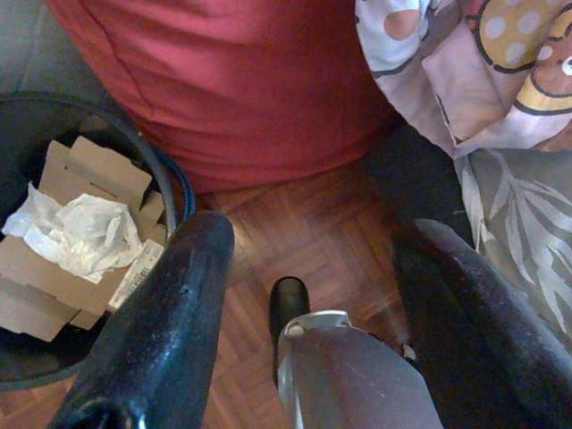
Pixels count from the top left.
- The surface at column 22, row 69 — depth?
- 39.1 cm
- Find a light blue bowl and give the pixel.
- not in this picture
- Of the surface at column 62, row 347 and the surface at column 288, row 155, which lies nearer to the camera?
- the surface at column 62, row 347
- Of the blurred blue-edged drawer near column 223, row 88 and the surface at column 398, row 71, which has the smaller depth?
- not in the image
